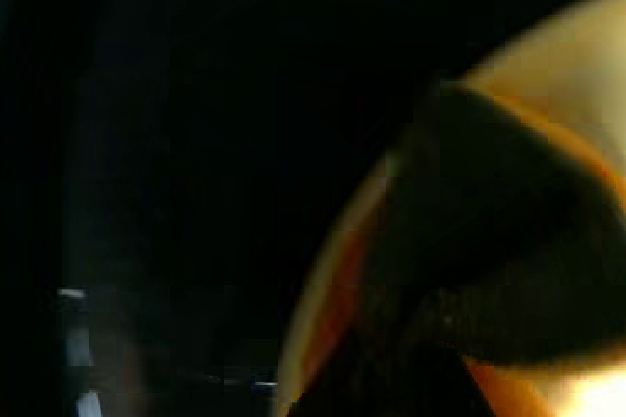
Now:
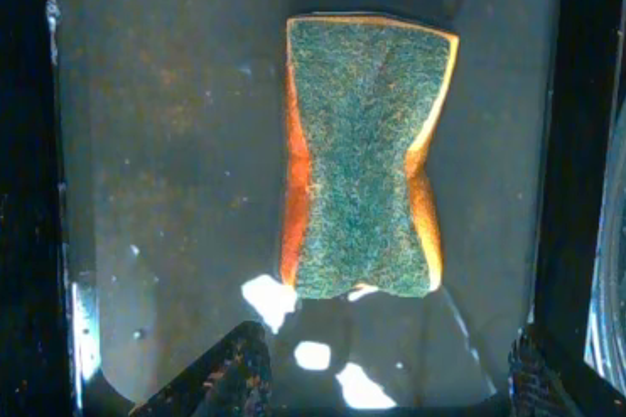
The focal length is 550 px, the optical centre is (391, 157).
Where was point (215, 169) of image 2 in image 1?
out of view
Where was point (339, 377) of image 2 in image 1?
out of view
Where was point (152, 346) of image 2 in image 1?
out of view
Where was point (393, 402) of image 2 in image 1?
out of view
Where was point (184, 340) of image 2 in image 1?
out of view
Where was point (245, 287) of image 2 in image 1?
out of view
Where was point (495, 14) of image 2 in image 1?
out of view
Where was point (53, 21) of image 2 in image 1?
out of view
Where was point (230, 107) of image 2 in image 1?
out of view
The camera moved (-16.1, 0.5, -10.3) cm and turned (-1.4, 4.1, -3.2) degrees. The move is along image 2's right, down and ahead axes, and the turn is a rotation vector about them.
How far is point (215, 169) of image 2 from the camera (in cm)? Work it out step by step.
In image 1: out of view, so can't triangulate
Estimated depth ≈ 19.5 cm
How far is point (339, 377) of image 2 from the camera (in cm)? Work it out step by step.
In image 1: out of view, so can't triangulate
Estimated depth ≈ 21.3 cm
